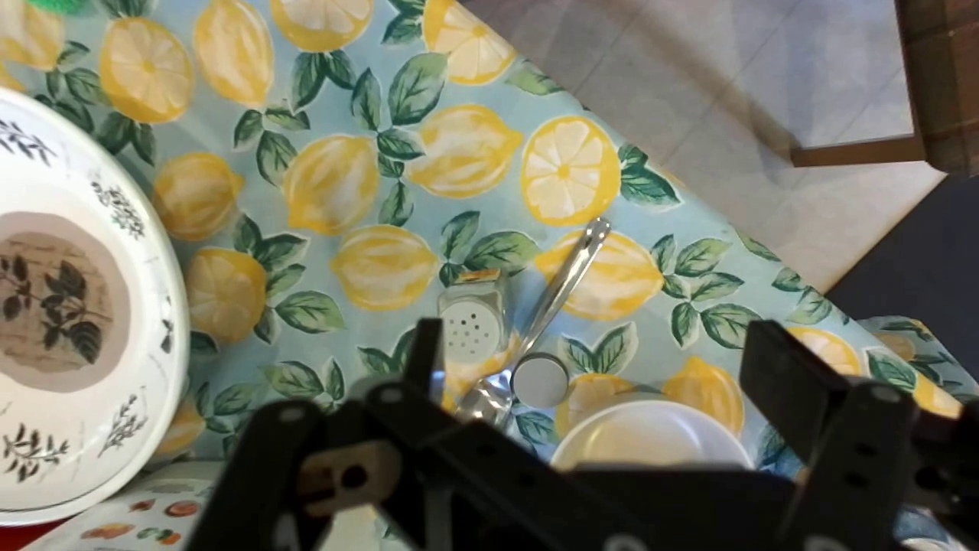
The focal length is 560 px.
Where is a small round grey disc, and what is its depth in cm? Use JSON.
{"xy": [538, 383], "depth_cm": 43.3}
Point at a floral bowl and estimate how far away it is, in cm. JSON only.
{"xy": [93, 318], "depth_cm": 45.7}
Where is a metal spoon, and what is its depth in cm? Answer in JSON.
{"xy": [487, 400], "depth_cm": 42.9}
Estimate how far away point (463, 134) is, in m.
0.415
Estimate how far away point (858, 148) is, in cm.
89.1
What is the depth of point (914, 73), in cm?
66.8
